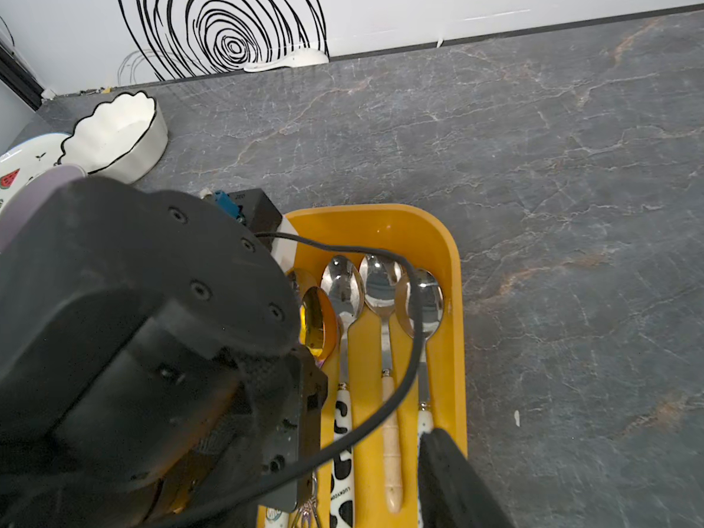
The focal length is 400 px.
- What is the lateral distance, with direction, from the gripper tips to the spoon located at (340, 282), in centimeters?
= left 0.1
- How far forward, along the gripper's axis, is the spoon located at (340, 282) from the tips of the jaws, in centimeters? Number only.
= 20.4
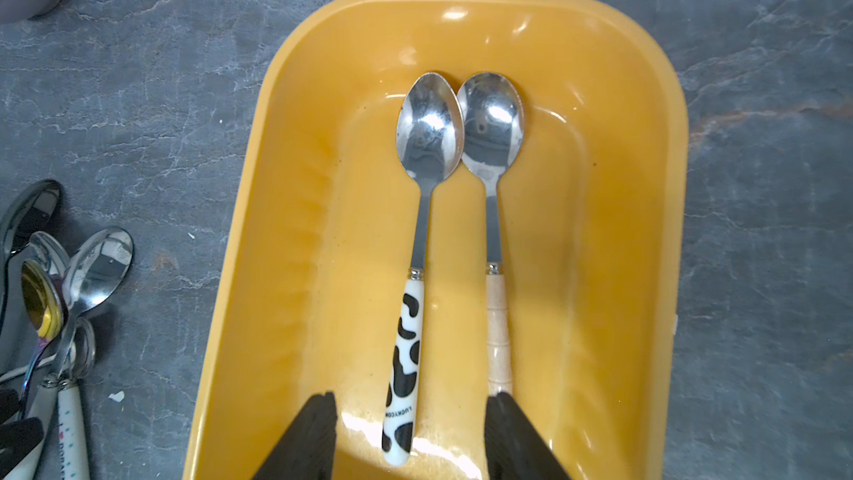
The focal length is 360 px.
- What is the lateral distance, with direction, from the gripper tips to the spoon located at (428, 135), in centimeters?
= right 0.8
- How far forward, along the gripper's axis, is the spoon located at (428, 135) from the tips of the jaws, in centimeters? Number only.
= 11.7
